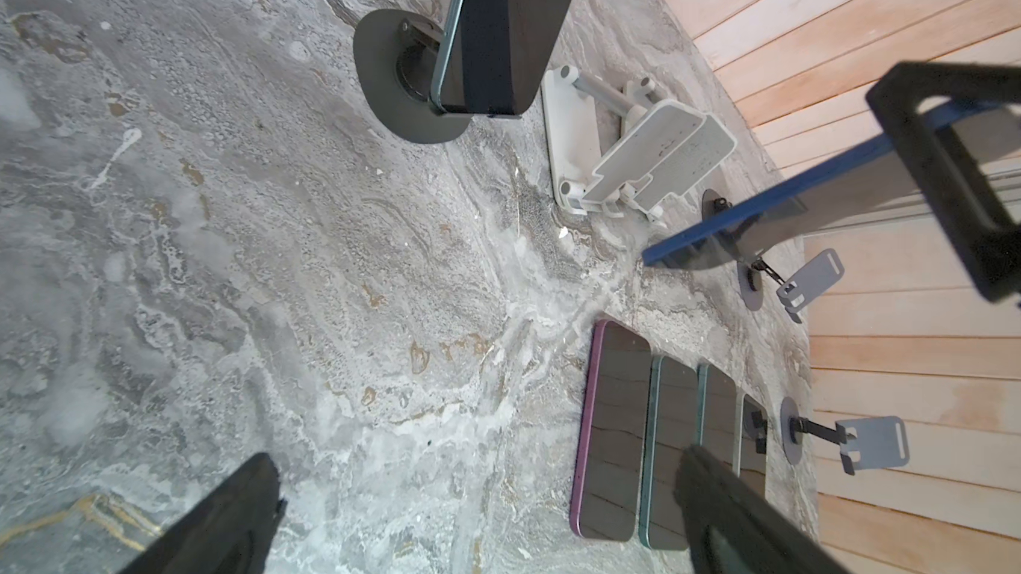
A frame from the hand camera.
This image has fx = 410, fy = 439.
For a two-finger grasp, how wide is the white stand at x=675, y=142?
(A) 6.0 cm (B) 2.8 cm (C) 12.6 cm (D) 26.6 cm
C
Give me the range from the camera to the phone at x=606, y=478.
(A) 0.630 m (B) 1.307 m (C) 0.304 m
C
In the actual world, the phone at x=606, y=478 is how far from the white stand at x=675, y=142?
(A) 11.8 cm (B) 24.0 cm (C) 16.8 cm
B
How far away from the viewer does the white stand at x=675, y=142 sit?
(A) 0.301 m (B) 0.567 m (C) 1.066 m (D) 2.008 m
A
